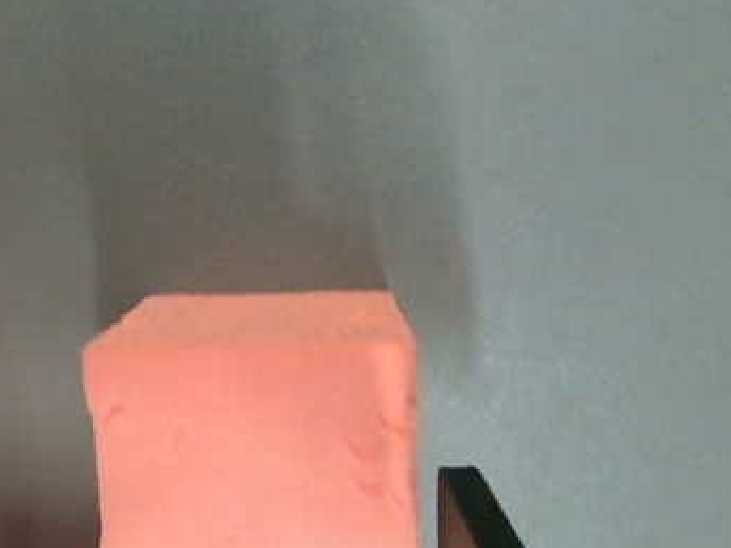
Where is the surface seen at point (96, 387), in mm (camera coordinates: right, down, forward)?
(-47, 20, 142)

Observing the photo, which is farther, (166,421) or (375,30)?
(375,30)

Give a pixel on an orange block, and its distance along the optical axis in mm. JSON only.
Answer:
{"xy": [260, 487], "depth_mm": 146}

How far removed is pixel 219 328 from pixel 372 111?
0.070m

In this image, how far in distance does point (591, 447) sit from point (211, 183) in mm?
112

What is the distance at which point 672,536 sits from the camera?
0.714ft

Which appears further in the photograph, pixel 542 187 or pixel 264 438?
pixel 542 187

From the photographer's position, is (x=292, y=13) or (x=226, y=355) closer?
(x=226, y=355)

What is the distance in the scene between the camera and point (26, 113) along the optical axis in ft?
0.638

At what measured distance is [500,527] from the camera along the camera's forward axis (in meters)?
0.133

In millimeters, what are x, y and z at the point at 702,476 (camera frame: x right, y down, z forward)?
(80, 48, 216)

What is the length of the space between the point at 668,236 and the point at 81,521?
16.1 cm

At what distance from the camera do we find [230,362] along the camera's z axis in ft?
0.468

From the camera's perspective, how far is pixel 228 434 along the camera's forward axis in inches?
5.68

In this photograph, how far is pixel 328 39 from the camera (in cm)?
19.6

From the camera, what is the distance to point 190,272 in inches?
7.96

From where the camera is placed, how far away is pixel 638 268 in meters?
0.208

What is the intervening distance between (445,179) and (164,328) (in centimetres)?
7.9
